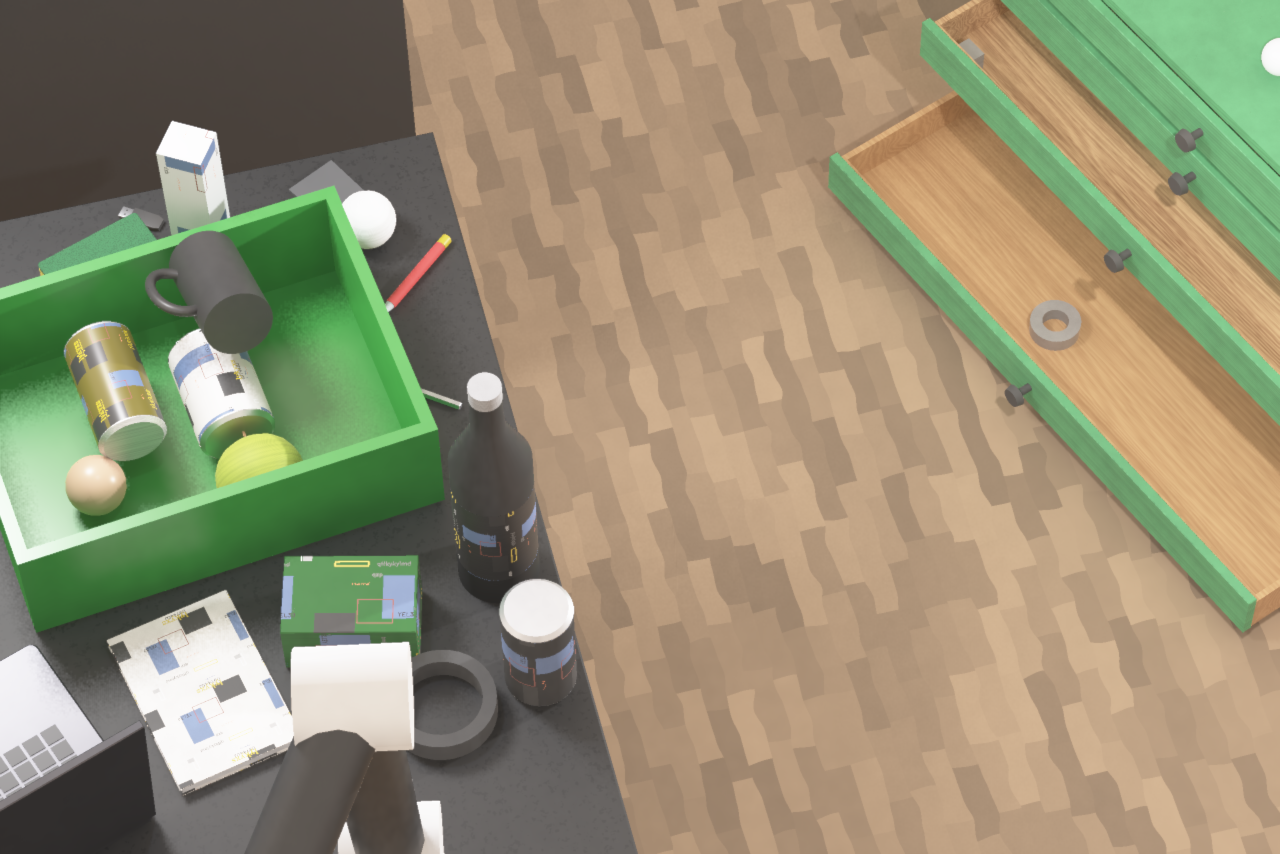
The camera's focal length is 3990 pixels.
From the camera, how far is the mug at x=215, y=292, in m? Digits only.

3.70

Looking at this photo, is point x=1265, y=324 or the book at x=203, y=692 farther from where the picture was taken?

point x=1265, y=324

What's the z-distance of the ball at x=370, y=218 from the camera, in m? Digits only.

3.88

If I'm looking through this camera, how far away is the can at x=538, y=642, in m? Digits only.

3.53

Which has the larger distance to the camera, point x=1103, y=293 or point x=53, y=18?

point x=1103, y=293

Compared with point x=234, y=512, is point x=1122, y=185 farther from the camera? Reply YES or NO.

YES

